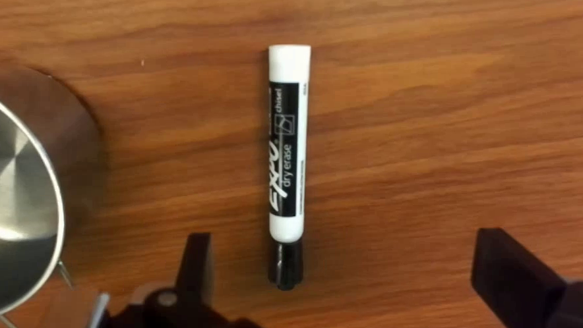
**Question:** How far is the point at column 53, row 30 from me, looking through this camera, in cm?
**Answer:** That's 21.6 cm.

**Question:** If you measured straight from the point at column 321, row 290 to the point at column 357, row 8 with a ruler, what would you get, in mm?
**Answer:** ~146 mm

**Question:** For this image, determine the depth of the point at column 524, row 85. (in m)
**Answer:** I'd say 0.243 m.

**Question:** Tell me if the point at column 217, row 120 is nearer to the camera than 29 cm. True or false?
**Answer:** true

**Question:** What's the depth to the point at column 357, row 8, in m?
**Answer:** It's about 0.226 m away.

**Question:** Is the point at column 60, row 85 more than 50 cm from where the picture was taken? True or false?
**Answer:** false

